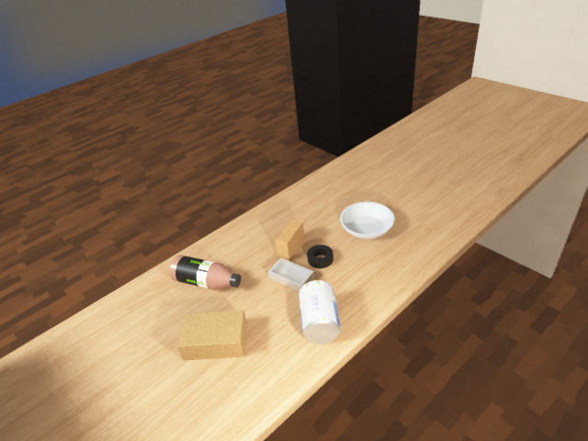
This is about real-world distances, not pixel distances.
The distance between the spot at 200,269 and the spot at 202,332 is 7 inches.
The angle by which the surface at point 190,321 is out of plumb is 90 deg.
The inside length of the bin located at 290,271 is 3 inches.
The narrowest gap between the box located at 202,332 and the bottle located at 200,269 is 3 inches.
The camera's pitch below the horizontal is 39 deg.
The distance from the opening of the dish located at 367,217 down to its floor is 1 inch.
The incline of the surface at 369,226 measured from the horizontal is 0 deg.
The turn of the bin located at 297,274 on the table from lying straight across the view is 34 deg.
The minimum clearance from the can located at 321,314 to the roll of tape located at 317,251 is 4 inches.
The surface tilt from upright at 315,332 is 0 deg.
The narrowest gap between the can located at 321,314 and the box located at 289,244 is 5 inches.
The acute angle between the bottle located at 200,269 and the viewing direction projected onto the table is 65 deg.
